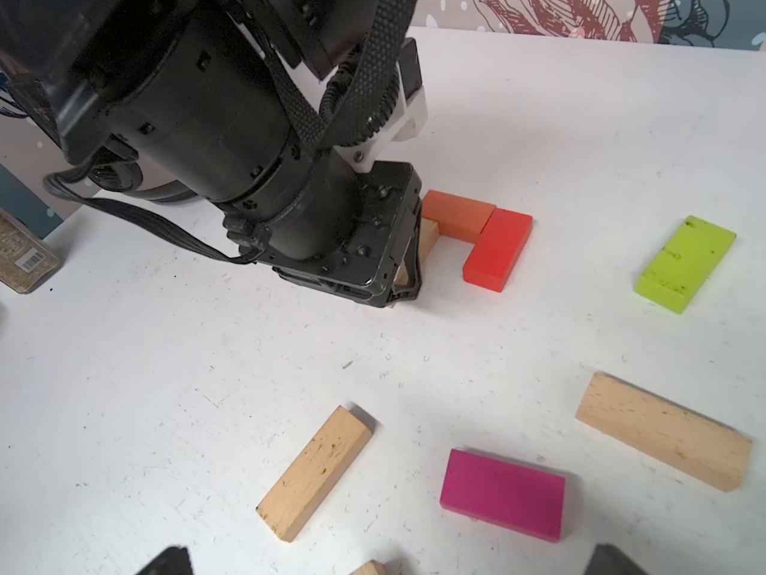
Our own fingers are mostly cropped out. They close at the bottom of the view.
Input: alignment move for the red block located at (506, 232) (centimeters)? Use signs: + is left and up.
Output: -8.4, 1.9
Input: how far till the fingertips are even with the pink block located at (506, 494)
I need it in centimeters.
Output: 9.2
Input: The wooden block located at (311, 477): left or right of the hand?
Output: left
Input: Would the gripper still be short of the wooden block located at (311, 477) after advancing 8 cm in the direction it points? Reply YES or NO.
Output: YES
Input: The red block located at (506, 232) is how far from the camera (centimeters)?
Output: 29.7
Input: What side-to-side motion aligns the claw with the pink block located at (506, 494) (centimeters)? Use signs: + is left.
Output: -6.0
